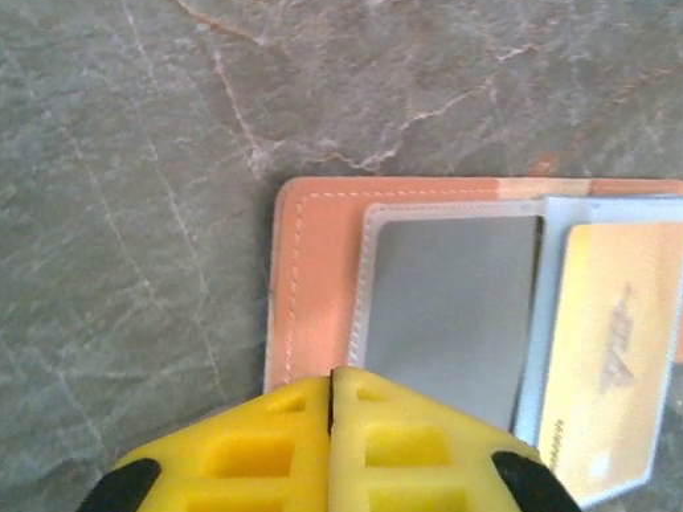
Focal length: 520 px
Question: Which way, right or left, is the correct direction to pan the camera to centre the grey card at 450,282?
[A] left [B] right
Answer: B

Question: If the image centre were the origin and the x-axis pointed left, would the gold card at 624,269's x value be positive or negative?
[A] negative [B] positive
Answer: A

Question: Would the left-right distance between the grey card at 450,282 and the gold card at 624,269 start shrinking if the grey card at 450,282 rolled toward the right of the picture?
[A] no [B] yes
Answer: B

